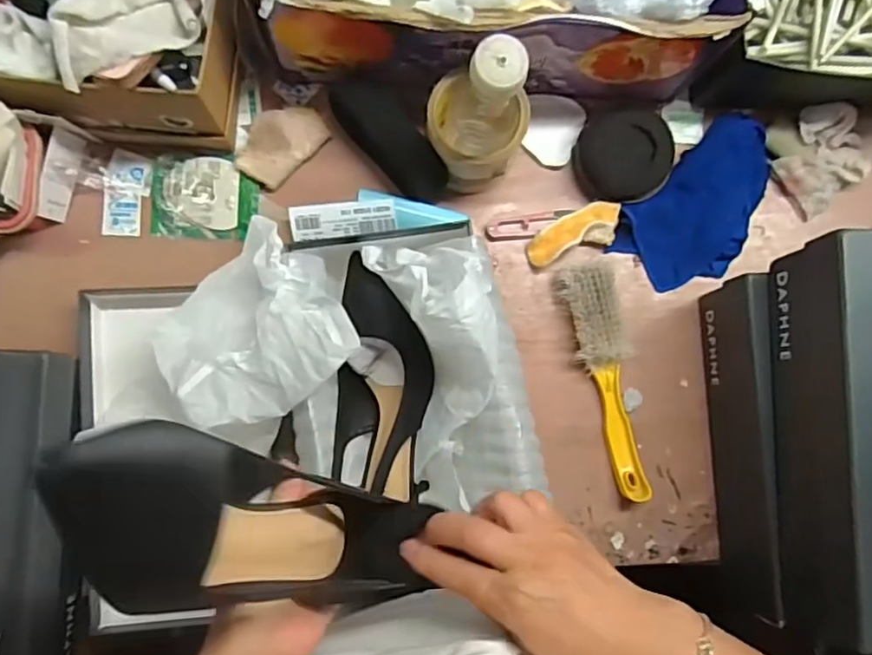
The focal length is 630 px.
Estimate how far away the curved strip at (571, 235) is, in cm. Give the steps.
Edge pixels: (526, 250), (619, 217)
True size across the view ≈ 9.5 cm
Apparent size = √((619 - 526)² + (250 - 217)²) = 99 px
Distance = focal length · true size / apparent size = 630 · 9.5 / 99 = 60.5 cm
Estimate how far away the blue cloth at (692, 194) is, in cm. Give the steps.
Edge pixels: (612, 252), (755, 119)
True size across the view ≈ 19.4 cm
Apparent size = √((755 - 612)² + (252 - 119)²) = 195 px
Distance = focal length · true size / apparent size = 630 · 19.4 / 195 = 62.7 cm
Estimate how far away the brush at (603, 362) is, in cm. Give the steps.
Edge pixels: (585, 259), (629, 503)
True size across the view ≈ 23.9 cm
Apparent size = √((629 - 585)² + (503 - 259)²) = 248 px
Distance = focal length · true size / apparent size = 630 · 23.9 / 248 = 60.7 cm
